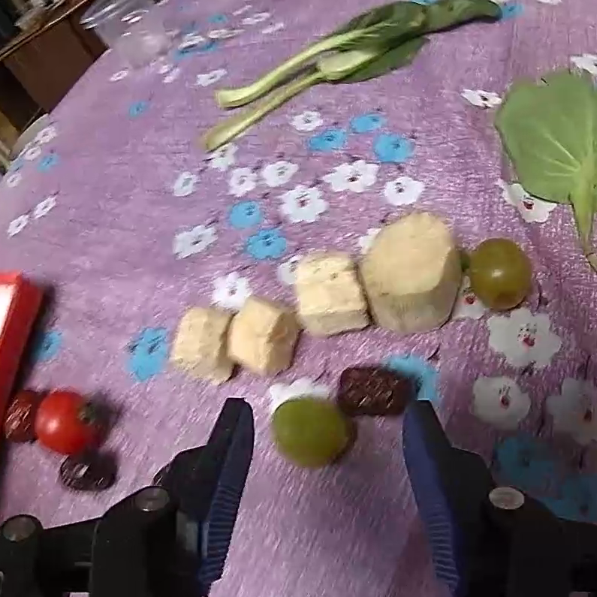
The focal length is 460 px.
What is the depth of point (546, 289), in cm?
15.9
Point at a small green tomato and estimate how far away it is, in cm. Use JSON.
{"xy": [311, 431], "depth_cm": 14.6}
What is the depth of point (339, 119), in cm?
25.2
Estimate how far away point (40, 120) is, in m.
1.67
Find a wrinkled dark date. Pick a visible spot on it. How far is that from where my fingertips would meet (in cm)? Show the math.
Where the fingertips would meet: at (329, 420), depth ≈ 12.9 cm
Wrinkled dark date: at (373, 390), depth ≈ 15.1 cm
Forward = object depth − fingertip depth = 15.1 − 12.9 = 2.2 cm
Right of the fingertips ≈ 1.5 cm
Down from the fingertips ≈ -0.4 cm
Distance = √(forward² + right² + down²) = √(2.2² + 1.5² + (-0.4)²) = 2.7 cm
